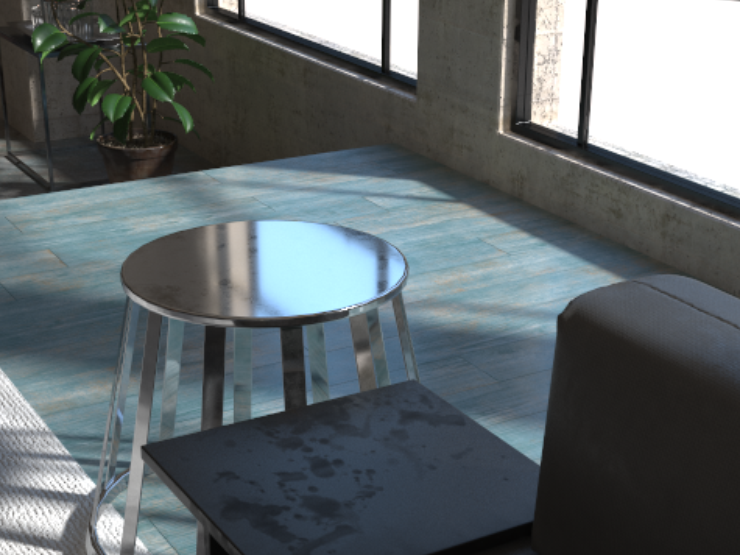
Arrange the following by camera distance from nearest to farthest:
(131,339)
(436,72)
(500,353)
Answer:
(131,339), (500,353), (436,72)

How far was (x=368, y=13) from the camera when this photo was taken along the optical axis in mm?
4860

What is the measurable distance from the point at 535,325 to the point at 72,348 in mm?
1053

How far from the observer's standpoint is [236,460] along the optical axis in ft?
5.76

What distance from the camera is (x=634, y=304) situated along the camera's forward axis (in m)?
1.46

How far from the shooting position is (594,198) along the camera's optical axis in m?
3.82

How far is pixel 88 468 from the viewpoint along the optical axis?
8.35ft

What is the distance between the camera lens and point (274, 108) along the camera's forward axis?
547 cm

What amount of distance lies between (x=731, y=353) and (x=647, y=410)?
0.33 feet

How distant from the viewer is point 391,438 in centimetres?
181

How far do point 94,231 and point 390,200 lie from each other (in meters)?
0.87

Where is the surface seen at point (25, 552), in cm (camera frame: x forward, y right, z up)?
(227, -57, -45)

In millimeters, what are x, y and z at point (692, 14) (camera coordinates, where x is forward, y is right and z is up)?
(3477, 806, 654)

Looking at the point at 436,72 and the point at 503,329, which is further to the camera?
the point at 436,72

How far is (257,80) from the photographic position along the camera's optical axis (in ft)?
18.3

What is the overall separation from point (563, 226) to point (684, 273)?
1.50ft

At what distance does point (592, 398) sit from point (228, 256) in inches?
36.4

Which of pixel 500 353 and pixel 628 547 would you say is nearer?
pixel 628 547

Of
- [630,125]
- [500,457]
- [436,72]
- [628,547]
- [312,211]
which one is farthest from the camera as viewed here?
[436,72]

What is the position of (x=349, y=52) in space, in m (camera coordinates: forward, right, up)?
(5.03, -0.07, 0.81)

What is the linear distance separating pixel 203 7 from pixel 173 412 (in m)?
3.79

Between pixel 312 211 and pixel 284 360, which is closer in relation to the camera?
pixel 284 360

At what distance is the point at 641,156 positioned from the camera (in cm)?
373
